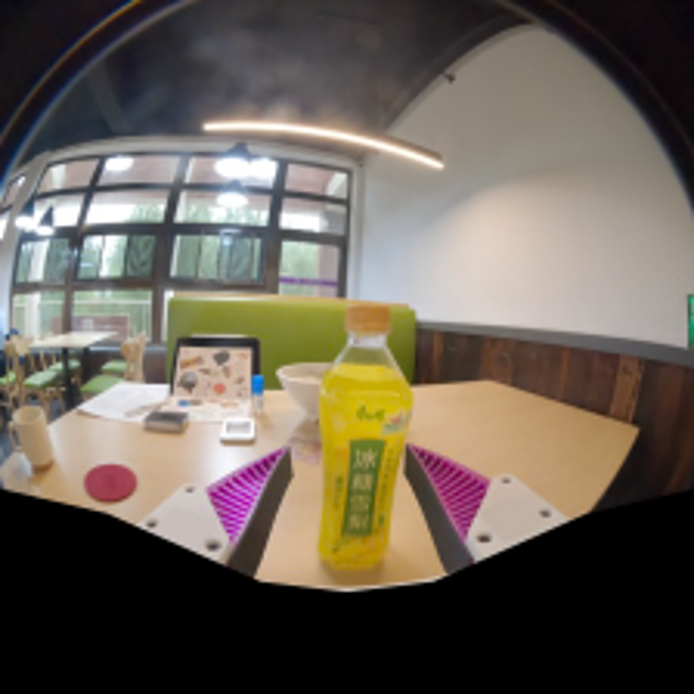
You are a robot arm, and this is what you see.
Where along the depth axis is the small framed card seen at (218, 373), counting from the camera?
around 0.66m
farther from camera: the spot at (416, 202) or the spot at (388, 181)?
the spot at (388, 181)
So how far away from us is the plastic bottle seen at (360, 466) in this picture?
around 0.16m
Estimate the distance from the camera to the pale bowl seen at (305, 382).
around 0.50m
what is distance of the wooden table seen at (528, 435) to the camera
around 0.46m
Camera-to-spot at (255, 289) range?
around 3.04m
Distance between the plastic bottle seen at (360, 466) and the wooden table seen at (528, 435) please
around 0.49m
